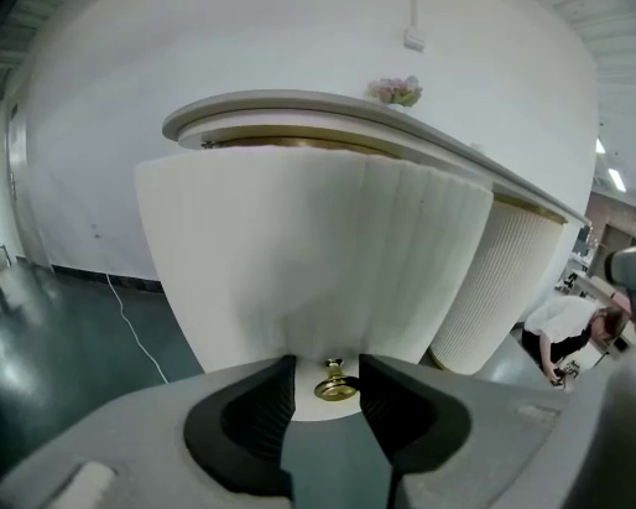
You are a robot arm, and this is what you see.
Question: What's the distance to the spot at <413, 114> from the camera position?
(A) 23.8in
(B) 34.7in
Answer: A

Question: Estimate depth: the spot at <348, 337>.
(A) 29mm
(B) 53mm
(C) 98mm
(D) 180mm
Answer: C

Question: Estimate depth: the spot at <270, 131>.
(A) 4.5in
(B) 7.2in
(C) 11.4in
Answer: B

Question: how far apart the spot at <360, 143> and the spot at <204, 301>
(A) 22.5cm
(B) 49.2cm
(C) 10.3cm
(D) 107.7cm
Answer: A

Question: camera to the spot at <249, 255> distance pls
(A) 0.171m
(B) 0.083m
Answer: B

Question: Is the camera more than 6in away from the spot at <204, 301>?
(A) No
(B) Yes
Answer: A

